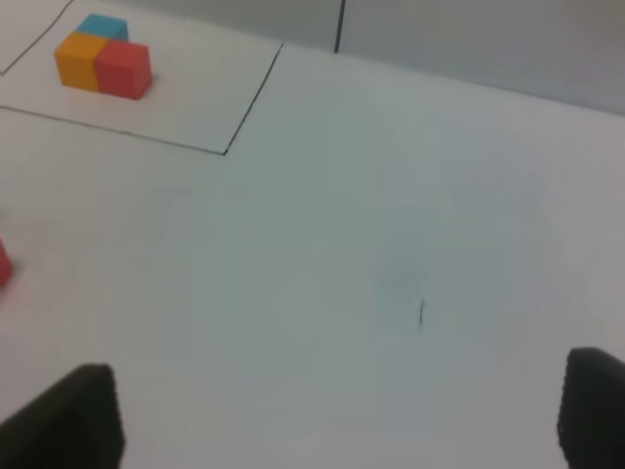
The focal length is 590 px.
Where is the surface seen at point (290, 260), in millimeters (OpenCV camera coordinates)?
(-16, 18, 480)

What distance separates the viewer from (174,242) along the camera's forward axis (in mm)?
483

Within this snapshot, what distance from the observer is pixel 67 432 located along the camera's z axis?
9.7 cm

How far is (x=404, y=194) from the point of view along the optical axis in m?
0.548

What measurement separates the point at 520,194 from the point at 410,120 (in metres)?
0.145

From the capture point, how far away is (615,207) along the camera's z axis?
1.830 ft

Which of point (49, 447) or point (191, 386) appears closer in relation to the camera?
point (49, 447)

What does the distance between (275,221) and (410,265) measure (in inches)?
4.77

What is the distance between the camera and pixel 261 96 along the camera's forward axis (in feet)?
2.112

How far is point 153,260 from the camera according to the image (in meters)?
0.468

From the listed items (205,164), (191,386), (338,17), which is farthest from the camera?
(338,17)

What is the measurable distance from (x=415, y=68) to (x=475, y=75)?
69mm

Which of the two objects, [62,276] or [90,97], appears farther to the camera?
[90,97]

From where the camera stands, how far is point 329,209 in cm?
52.6

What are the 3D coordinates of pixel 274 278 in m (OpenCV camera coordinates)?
(-0.028, 0.032, 0.464)

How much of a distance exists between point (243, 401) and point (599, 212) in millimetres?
375

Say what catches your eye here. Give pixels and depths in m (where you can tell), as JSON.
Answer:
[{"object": "template", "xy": [103, 59], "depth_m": 0.590}, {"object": "red block", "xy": [3, 263]}]

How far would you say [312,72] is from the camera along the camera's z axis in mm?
686
